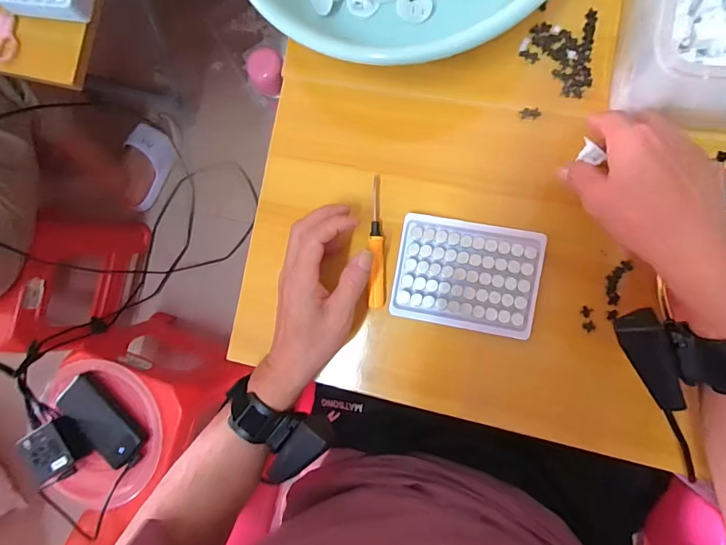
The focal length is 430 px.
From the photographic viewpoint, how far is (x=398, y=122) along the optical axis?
0.429m

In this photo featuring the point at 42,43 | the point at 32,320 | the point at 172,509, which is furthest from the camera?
the point at 32,320

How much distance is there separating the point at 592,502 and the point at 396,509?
0.209 m

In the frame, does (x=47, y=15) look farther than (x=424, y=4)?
Yes

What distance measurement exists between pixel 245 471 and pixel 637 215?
1.193 feet

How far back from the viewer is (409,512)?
390mm

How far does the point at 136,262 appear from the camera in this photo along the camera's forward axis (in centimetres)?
90.3

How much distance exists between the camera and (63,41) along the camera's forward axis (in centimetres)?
52.2

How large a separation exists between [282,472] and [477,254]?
0.261 meters

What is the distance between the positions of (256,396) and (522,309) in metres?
0.247

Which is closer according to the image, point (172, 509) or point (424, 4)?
point (172, 509)

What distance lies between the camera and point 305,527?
0.350 m

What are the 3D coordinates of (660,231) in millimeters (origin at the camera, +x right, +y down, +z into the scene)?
(193, -27, 277)

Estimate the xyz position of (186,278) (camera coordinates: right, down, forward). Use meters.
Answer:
(-0.383, 0.014, 0.927)

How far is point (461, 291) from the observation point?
395 mm

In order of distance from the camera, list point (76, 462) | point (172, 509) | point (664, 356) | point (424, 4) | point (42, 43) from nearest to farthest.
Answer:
1. point (664, 356)
2. point (172, 509)
3. point (424, 4)
4. point (42, 43)
5. point (76, 462)

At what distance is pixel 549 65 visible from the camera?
0.396m

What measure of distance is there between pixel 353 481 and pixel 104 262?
0.661 m

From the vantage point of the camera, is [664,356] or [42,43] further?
[42,43]

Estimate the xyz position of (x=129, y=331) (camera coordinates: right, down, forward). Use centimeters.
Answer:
(-46.9, 11.8, 85.5)

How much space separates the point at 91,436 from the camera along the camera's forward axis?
0.613 meters

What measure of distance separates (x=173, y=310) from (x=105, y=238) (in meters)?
0.195

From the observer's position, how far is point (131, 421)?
2.064 ft
